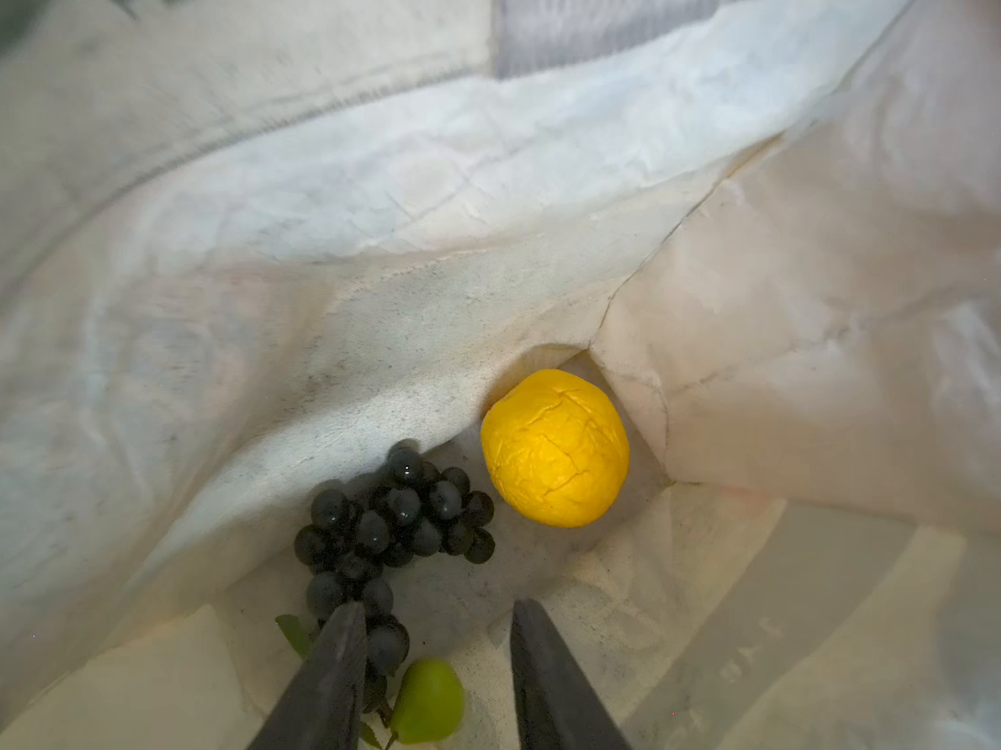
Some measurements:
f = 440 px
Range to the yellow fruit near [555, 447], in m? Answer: 0.201 metres
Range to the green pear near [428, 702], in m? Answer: 0.215 metres
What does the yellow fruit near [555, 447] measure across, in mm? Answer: 67 millimetres
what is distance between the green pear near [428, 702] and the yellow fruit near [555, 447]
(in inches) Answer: 5.2 inches
